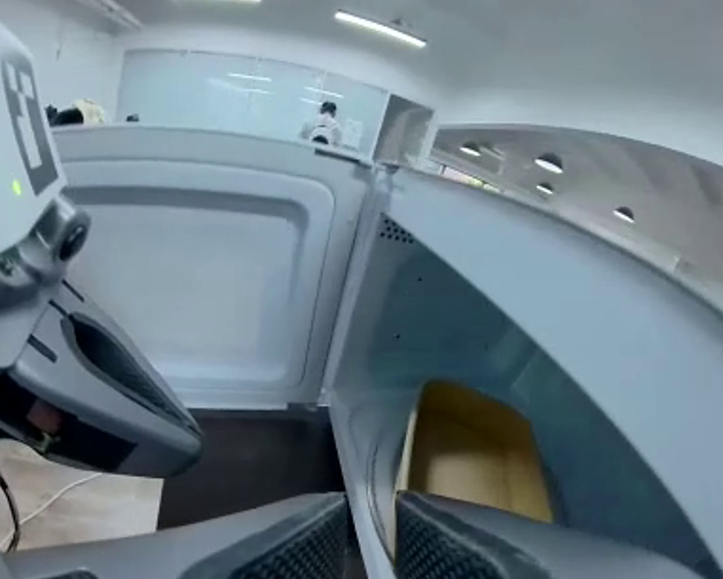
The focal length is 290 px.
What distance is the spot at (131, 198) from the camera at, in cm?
around 17.1 centimetres
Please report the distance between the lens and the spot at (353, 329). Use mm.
around 248 millimetres
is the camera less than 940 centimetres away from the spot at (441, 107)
yes
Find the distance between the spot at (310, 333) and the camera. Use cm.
around 25.2 centimetres
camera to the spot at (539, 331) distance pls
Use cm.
around 7.2 centimetres
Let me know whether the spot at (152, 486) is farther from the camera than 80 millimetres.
yes
